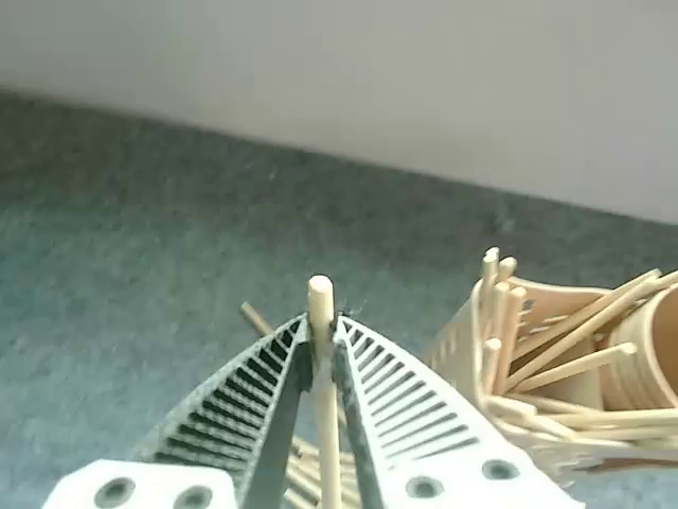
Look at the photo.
Input: What's the camera's distance to the spot at (x=590, y=34) (mm)? A rough figure will do. Tell me briefly.
Output: Somewhere near 328 mm.
Input: Please determine how far apart the spot at (x=590, y=34) and the spot at (x=665, y=87) are. Report lengths in mm. A rough figure will do. Answer in a sentence.
Output: I'd say 80 mm.
Input: Depth of the spot at (x=399, y=132) from the viewer (mm)? A rough figure will do. Tell me briefly.
Output: Around 434 mm.
Input: Compute the depth of the spot at (x=319, y=23) in camera coordinates. Report lengths in mm. A rough figure will do. Tell me briefly.
Output: Roughly 354 mm.
Input: Need depth of the spot at (x=329, y=248) from the camera. Report lengths in mm. A rough figure will do. Tell me briefly.
Output: Looks like 404 mm.
Input: Figure out whether the spot at (x=665, y=87) or the spot at (x=31, y=53) is nearer the camera. Tell me briefly.
Output: the spot at (x=665, y=87)
Input: How far back from the lens is the spot at (x=275, y=276) (mm)? A rough figure will do. Answer in a sentence.
Output: Its depth is about 385 mm.
